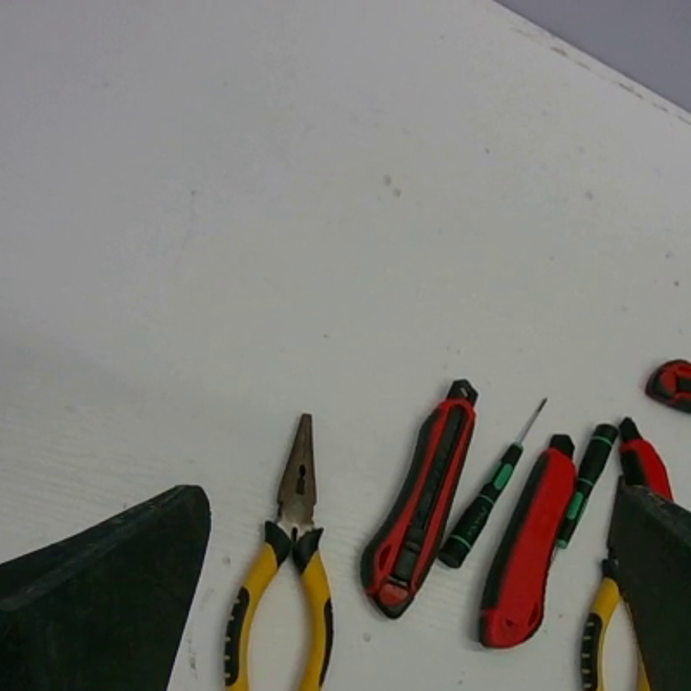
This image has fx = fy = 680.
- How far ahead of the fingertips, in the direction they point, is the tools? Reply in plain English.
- Along where the gripper points, the separation between its tips and the tools is 5.5 in.
